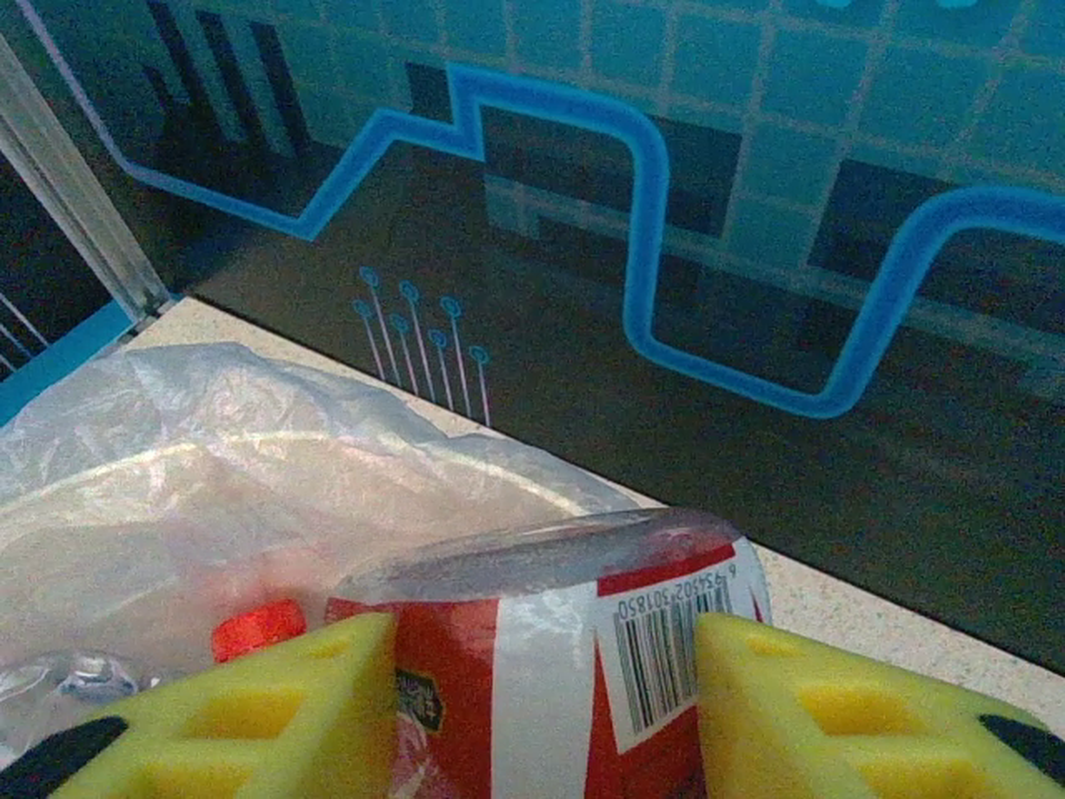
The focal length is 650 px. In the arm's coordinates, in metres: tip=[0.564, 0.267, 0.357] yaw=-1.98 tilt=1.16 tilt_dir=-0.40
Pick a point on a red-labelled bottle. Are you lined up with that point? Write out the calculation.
Red-labelled bottle: at (549, 608)
Going straight down, the gripper lands at: (544, 648)
Offset right in the picture ≈ 0.001 m
Offset up in the picture ≈ 0.000 m
Picture right, in the arm's axes = (cos(yaw), sin(yaw)) = (cos(-1.98), sin(-1.98)) = (-0.398, -0.917)
Picture up, in the arm's axes = (-sin(yaw), cos(yaw)) = (0.917, -0.398)
Move = offset right × picture right + offset up × picture up = 0.001 × (-0.398, -0.917) + 0.000 × (0.917, -0.398) = (0.000, -0.001) m
Goal = tip + move = (0.564, 0.267) + (0.000, -0.001) = (0.564, 0.266) m
Distance to move = √(0.000² + (-0.001)²) = 0.001 m
Lined up (within 0.02 m)? 0.001 < 0.02, so yes
